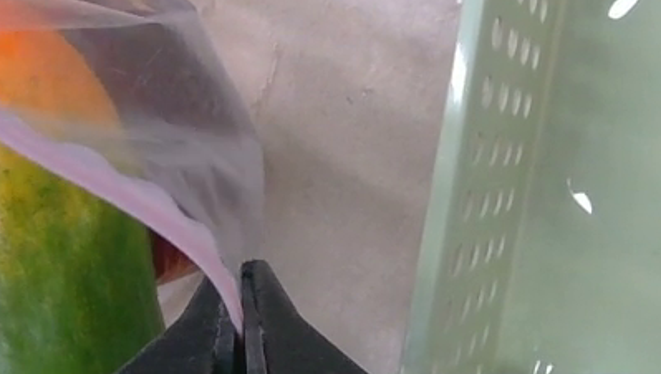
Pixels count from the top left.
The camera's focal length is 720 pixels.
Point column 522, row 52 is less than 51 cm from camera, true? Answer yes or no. Yes
